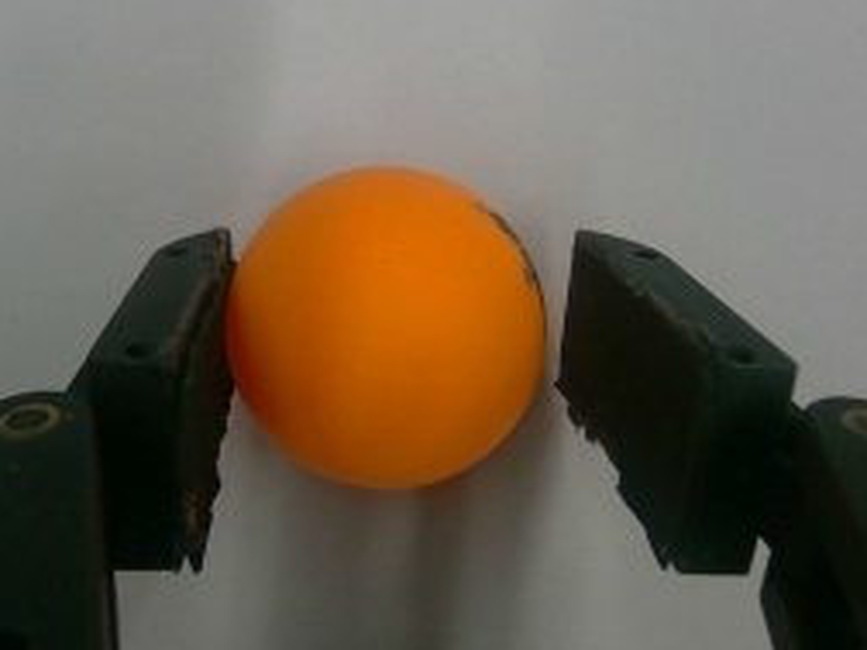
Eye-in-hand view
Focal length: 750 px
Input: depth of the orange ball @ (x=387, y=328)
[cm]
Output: About 7.2 cm.
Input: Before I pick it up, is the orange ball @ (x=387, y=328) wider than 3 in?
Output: No.
